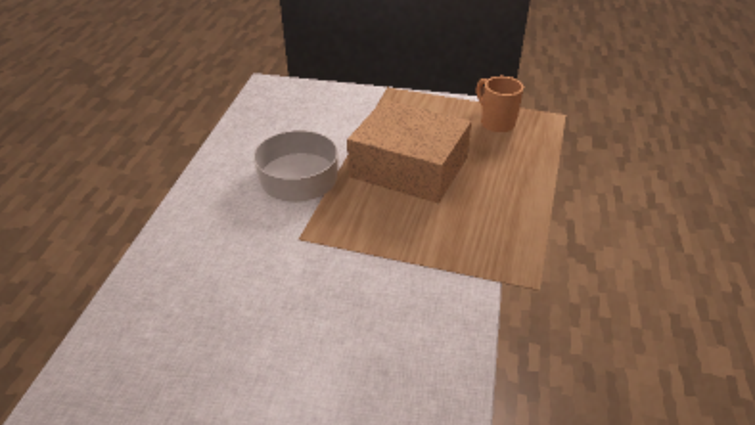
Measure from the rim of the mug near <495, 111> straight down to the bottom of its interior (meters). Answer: 0.076
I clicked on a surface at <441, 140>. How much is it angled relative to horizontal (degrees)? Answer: 1
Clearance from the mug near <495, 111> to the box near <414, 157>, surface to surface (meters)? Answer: 0.100
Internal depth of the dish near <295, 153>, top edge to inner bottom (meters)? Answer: 0.045
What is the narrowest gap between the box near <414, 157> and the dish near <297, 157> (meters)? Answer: 0.016
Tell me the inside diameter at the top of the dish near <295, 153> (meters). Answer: 0.133
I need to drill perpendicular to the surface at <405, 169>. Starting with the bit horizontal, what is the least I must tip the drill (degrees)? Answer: 0
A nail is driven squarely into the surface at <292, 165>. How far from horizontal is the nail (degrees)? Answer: 89
